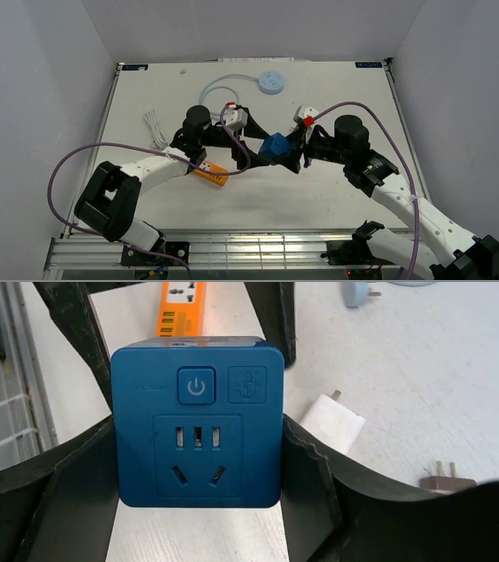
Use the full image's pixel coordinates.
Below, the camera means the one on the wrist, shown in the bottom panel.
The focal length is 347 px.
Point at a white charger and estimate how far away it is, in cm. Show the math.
Pixel: (331, 421)
Edge pixels: (313, 404), (357, 436)
Span in pixels = sqrt((357 - 313)^2 + (436 - 404)^2) = 54 px
Real span ≈ 5.2 cm
Depth = focal length * real span / span in pixels = 347 * 5.2 / 54 = 33.4 cm
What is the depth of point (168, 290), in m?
0.417
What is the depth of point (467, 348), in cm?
39.4
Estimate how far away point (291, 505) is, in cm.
11.6
